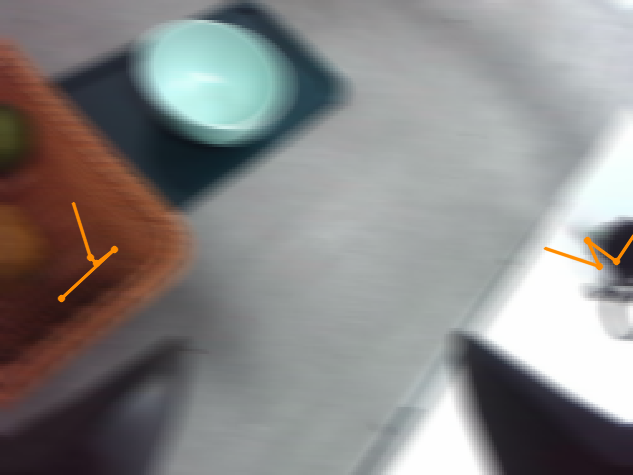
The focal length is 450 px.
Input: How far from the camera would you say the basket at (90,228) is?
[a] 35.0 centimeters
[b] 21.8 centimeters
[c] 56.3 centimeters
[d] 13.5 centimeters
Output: [a]
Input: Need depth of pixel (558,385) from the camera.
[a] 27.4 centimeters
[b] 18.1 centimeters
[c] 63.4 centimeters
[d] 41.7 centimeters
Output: [d]
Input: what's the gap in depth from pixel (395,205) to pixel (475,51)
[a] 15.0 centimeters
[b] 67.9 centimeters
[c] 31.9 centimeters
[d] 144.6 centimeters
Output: [a]
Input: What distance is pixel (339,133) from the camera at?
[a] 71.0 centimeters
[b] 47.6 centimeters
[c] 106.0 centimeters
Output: [b]
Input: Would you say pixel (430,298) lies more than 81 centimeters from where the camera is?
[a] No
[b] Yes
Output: [a]
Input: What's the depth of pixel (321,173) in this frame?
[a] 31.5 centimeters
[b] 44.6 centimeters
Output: [b]
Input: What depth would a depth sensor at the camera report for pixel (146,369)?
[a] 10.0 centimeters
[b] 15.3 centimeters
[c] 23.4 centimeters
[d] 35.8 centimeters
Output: [a]
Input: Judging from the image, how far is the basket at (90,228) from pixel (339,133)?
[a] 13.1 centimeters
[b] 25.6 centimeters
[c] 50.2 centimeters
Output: [b]
